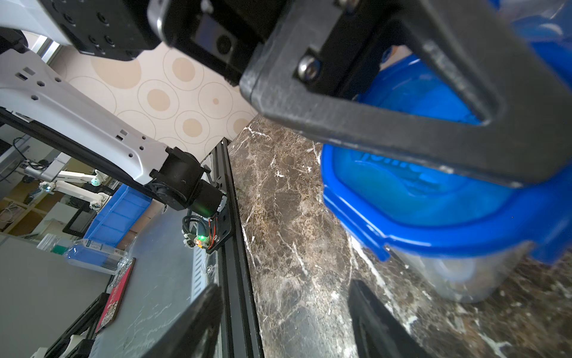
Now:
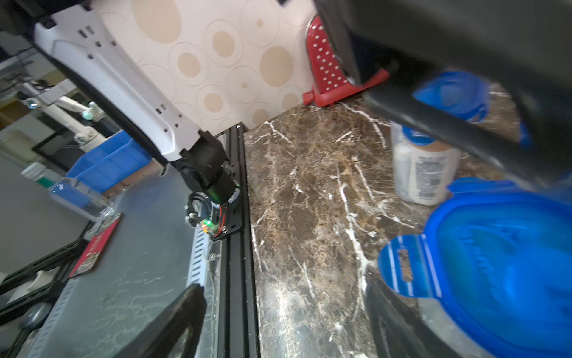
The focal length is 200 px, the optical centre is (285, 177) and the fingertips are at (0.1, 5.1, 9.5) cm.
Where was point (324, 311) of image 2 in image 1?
[319, 285]
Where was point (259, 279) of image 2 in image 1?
[254, 275]
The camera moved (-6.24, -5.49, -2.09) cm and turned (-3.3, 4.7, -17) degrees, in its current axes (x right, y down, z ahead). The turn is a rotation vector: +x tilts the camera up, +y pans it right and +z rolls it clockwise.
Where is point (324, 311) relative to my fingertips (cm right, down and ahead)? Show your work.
Same point in image 1: (319, 285)
Lens distortion: small
Corrected for the turn = (319, 285) rotated by (3.3, -4.7, 17) degrees = (272, 273)
Disparity in x = 272 - 324 = -52 px
Pixels from centre = 272 - 285 = -13 px
Depth = (focal length * move right - pixels from centre * move ahead) / disparity = (200 * (-6.24) - (-13) * (-2.09)) / (-52) = (-1248 - 27.17) / (-52) = -1275.17 / (-52) = 24.5 cm
Right of the camera ≈ 4.8 cm
Down from the camera ≈ 15.3 cm
Offset = (right, down, depth) - fingertips = (4.8, 15.3, 24.5) - (0.1, 5.1, 9.5) = (4.7, 10.2, 15.0) cm
Between the fingers? no
